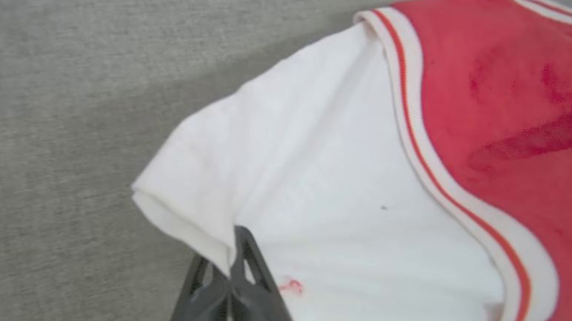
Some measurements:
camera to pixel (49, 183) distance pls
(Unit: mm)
128
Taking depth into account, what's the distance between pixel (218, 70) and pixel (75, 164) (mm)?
72
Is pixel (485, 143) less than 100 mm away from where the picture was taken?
No.
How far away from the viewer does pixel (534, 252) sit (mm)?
182
